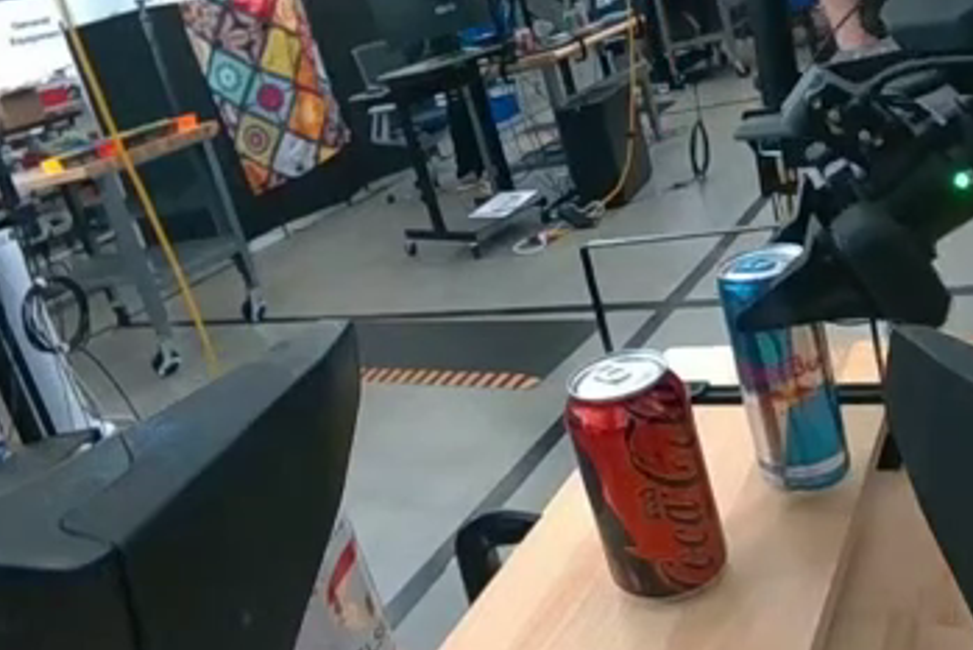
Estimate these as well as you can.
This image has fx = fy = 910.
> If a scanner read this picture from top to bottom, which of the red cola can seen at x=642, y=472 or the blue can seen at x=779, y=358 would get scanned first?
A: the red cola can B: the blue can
B
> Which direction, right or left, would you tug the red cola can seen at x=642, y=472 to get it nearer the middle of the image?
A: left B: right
A
